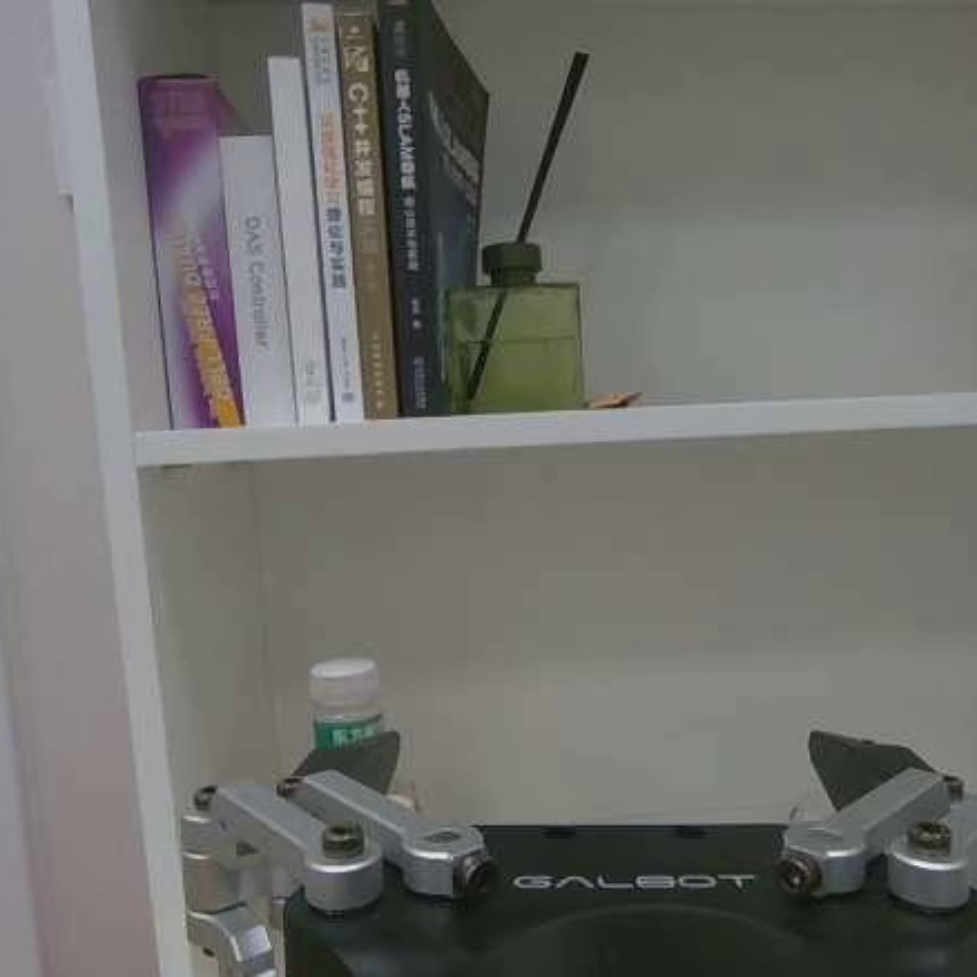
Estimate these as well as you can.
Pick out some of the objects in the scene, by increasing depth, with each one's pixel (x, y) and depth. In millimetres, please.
1. book: [186, 119], 504 mm
2. book: [333, 132], 507 mm
3. book: [295, 186], 509 mm
4. book: [369, 155], 510 mm
5. book: [248, 172], 511 mm
6. plastic bottle: [344, 692], 513 mm
7. book: [436, 112], 547 mm
8. green glass diffuser bottle: [514, 344], 594 mm

